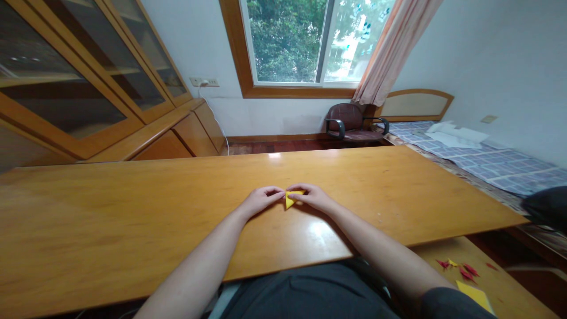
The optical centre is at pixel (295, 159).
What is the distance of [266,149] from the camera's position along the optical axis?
1883 mm

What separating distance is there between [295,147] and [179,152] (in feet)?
4.134

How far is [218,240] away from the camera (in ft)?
0.905

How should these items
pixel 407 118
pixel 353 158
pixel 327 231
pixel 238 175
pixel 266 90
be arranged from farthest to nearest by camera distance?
1. pixel 407 118
2. pixel 266 90
3. pixel 353 158
4. pixel 238 175
5. pixel 327 231

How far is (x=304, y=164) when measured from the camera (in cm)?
58.5

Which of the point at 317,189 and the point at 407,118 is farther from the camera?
the point at 407,118

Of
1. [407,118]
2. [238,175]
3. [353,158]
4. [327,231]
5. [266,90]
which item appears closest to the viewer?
[327,231]

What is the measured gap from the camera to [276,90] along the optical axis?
148.7 cm

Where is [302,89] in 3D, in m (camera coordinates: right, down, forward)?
(0.081, -1.008, 1.513)

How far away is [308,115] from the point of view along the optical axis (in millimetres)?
1807

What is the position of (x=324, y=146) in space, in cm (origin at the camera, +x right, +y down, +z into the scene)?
(40.4, -22.8, 191.8)

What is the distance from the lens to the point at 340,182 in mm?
507

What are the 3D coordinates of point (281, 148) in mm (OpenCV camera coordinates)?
(-188, -193, 1884)

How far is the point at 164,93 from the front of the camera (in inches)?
39.45

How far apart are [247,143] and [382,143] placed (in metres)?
1.690

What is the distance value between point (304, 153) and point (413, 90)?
1.831m

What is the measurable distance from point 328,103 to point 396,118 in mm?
914

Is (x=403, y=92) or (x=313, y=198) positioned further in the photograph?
(x=403, y=92)

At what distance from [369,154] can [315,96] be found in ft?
4.374

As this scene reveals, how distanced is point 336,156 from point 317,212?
1.128 feet

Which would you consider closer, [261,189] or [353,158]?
[261,189]

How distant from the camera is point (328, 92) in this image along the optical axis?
1.567 m

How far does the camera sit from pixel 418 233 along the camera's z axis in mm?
357
